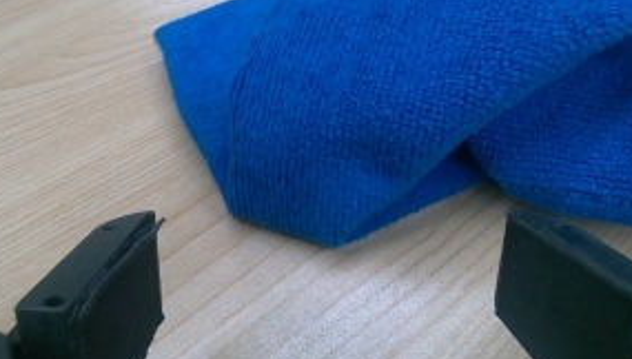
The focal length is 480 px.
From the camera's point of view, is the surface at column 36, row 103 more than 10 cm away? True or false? True.
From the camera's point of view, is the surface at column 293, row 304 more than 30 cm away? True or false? False.
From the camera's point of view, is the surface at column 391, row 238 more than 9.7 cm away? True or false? True.
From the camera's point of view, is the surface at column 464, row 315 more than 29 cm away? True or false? False.
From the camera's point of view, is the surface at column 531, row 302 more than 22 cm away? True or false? False.
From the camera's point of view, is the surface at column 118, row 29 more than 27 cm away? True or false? False.
